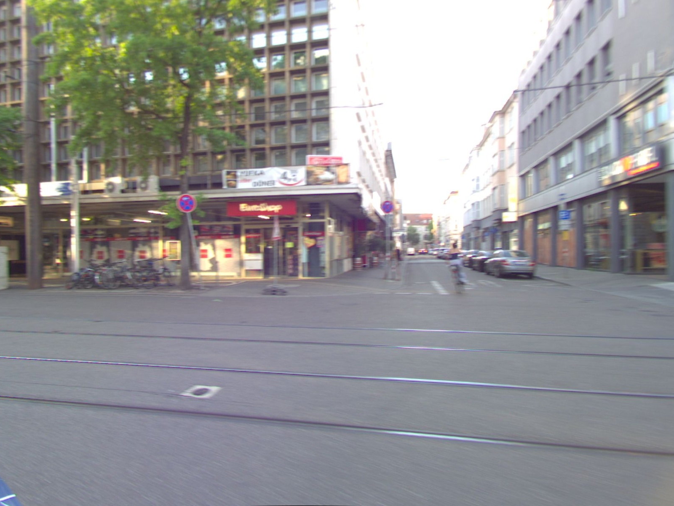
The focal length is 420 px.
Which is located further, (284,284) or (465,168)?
(465,168)

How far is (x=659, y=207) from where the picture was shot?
2288 centimetres

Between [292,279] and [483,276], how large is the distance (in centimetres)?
1159

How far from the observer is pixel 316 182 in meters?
16.5

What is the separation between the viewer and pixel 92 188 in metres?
19.3

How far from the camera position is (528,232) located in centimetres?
3555

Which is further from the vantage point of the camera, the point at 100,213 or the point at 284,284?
the point at 100,213

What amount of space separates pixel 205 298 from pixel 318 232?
7.16m

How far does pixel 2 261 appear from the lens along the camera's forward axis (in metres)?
15.3

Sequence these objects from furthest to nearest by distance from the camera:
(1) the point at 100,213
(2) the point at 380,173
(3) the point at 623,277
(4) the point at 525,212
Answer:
(2) the point at 380,173, (4) the point at 525,212, (1) the point at 100,213, (3) the point at 623,277

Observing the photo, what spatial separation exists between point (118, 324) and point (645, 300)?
13.9m

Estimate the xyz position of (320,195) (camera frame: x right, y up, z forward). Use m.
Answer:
(-0.69, 2.20, 16.68)

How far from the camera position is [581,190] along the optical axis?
23.7 m

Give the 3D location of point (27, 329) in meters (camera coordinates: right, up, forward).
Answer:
(-6.34, -1.52, 8.16)

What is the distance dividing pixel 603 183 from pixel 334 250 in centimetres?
1291

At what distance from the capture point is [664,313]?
995cm

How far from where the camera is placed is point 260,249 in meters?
22.1

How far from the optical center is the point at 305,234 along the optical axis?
60.8ft

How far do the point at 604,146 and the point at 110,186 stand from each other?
26232 millimetres

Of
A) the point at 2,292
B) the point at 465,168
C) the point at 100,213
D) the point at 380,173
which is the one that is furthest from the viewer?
the point at 465,168

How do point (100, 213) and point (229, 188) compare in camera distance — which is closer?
point (229, 188)

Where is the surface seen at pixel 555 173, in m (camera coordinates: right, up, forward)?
(14.43, 5.09, 29.02)

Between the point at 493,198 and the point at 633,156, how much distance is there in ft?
92.2
